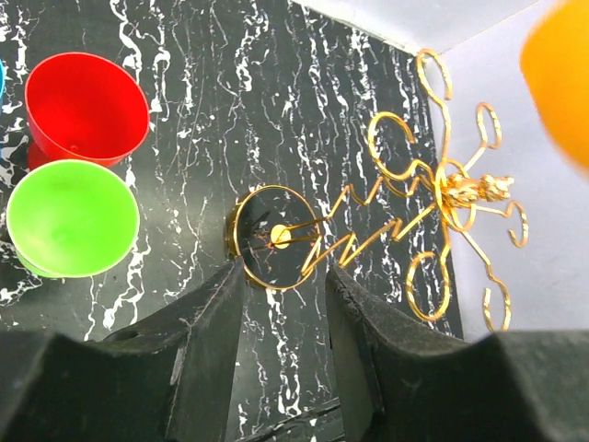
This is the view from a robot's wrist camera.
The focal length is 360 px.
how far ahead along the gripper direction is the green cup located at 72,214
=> 5.1 inches
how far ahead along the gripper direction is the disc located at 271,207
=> 11.0 inches
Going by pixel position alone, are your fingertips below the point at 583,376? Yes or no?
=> no
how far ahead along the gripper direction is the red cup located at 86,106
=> 8.2 inches
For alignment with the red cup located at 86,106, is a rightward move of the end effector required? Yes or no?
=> no
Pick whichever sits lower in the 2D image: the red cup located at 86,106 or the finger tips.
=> the finger tips
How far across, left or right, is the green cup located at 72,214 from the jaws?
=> left: 7.6 inches
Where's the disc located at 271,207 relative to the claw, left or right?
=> left
